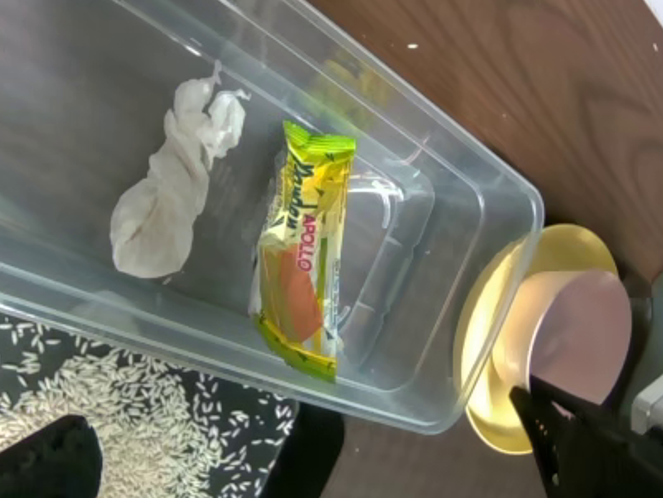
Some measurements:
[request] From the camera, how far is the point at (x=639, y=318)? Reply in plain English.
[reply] Its depth is about 51.4 centimeters.
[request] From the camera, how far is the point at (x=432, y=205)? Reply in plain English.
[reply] Its depth is about 35.3 centimeters.
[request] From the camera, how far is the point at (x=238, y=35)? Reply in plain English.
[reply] Its depth is about 27.0 centimeters.
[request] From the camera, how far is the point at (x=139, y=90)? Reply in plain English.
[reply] Its depth is about 26.0 centimeters.
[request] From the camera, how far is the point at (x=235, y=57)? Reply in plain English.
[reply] Its depth is about 27.6 centimeters.
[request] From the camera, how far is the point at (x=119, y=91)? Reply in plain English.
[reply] Its depth is about 25.5 centimeters.
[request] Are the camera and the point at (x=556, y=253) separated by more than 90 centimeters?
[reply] No
